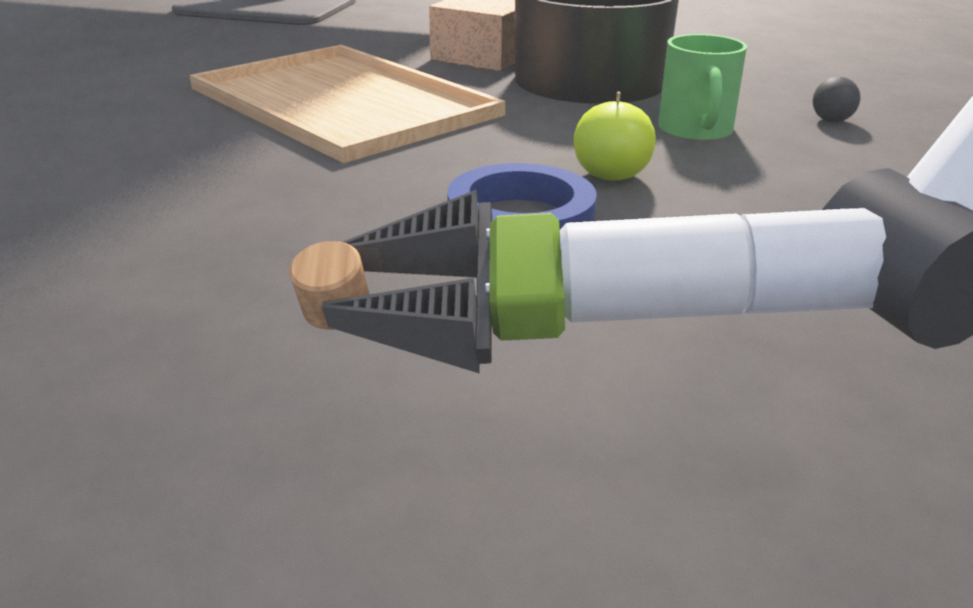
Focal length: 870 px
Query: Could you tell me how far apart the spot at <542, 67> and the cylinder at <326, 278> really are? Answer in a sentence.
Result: Taking depth into account, the spot at <542, 67> and the cylinder at <326, 278> are 23 in apart.
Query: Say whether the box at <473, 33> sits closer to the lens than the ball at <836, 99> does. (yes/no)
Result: no
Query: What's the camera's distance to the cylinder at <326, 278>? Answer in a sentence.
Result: The depth of the cylinder at <326, 278> is 15 in.
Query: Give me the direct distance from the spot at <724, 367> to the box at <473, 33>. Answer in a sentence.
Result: The straight-line distance between the spot at <724, 367> and the box at <473, 33> is 24 in.
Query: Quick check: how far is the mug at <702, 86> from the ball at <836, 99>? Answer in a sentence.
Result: The distance of the mug at <702, 86> from the ball at <836, 99> is about 6 in.
